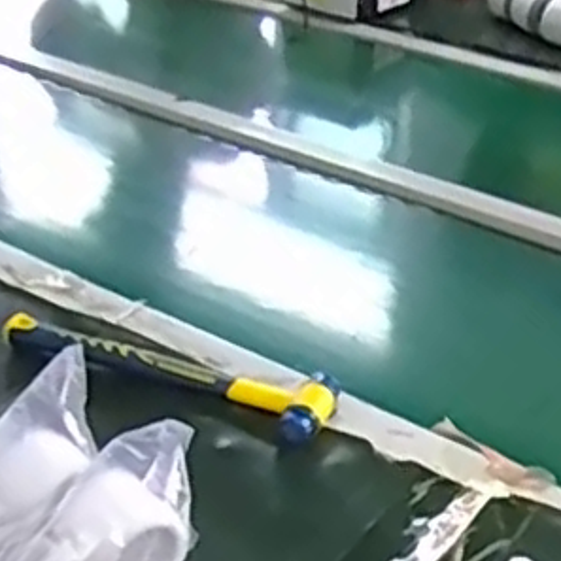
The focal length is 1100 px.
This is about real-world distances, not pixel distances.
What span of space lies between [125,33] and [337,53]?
824 mm

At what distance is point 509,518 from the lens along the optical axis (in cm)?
63.9

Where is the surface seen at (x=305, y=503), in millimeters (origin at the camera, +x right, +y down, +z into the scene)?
(15, 137, 669)

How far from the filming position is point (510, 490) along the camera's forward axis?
0.67 m

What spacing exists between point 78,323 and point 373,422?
0.23 m

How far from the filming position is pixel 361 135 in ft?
5.10

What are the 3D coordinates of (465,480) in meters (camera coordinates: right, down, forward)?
(0.116, 0.126, 0.681)

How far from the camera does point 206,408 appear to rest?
0.73 m

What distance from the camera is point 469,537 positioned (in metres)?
0.62

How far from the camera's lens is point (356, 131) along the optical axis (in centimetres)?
155.0

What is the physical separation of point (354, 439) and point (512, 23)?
89.5 cm

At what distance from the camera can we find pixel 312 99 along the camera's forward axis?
151.0 centimetres

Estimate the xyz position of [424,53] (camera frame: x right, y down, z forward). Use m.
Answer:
(0.191, -0.299, 1.479)

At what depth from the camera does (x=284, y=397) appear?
2.377ft

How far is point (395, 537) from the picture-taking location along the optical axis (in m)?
0.64
